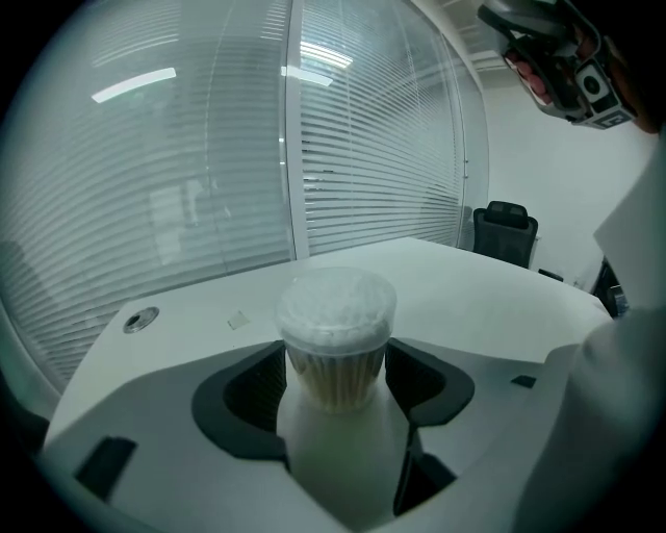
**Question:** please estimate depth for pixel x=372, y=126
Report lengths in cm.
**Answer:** Looks like 36.3 centimetres.

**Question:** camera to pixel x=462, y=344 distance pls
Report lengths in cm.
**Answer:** The camera is 11.6 centimetres from pixel x=462, y=344.

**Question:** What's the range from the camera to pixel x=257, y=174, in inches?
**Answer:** About 10.6 inches from the camera.

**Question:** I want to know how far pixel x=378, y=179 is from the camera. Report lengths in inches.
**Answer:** 17.0 inches, roughly.

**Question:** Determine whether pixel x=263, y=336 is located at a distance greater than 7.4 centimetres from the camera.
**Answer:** yes

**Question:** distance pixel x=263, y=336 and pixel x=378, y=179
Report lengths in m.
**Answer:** Around 0.489 metres, point to point.

